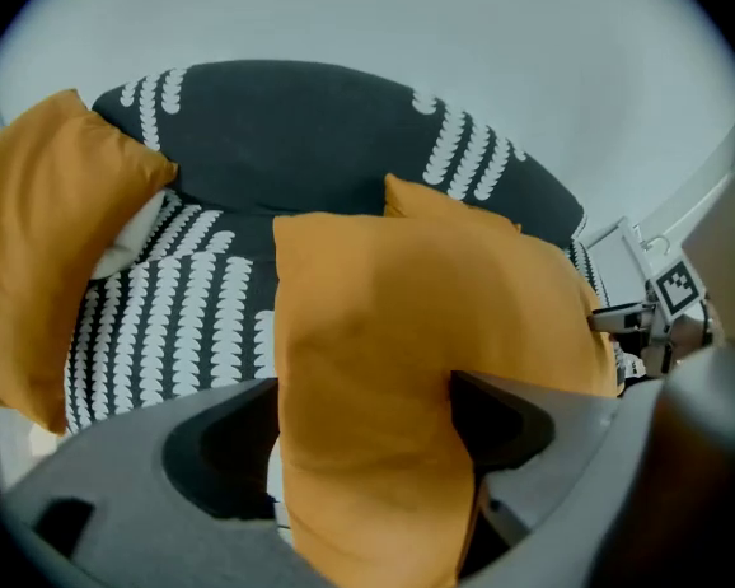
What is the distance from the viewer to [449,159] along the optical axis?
0.317 m

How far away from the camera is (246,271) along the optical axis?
27.5cm

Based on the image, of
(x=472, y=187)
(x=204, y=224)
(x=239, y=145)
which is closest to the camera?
(x=239, y=145)

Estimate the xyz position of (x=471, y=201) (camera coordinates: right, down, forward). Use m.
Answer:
(0.239, -0.210, 0.385)

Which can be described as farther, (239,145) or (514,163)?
(514,163)

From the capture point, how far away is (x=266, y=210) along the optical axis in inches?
13.69

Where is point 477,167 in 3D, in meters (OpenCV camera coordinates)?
(0.235, -0.265, 0.329)

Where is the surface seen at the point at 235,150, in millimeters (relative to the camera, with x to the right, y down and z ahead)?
(-236, -258, 251)

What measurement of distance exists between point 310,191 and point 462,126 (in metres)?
0.322

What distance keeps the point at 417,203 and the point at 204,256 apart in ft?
1.275

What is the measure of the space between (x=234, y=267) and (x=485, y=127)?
1.769 feet

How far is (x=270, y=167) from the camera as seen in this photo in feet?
0.944

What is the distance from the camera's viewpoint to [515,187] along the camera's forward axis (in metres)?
0.364

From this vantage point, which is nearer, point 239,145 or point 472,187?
point 239,145

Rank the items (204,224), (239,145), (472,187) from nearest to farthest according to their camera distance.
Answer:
(239,145) < (204,224) < (472,187)

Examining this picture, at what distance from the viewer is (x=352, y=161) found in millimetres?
305

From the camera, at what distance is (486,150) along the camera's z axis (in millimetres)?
305

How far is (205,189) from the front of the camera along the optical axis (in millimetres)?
287

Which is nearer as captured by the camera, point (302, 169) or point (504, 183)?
point (302, 169)

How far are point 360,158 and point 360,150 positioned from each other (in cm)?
1.4

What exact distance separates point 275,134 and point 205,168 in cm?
15.8

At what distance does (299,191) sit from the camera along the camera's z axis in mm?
332

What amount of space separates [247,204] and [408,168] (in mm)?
332
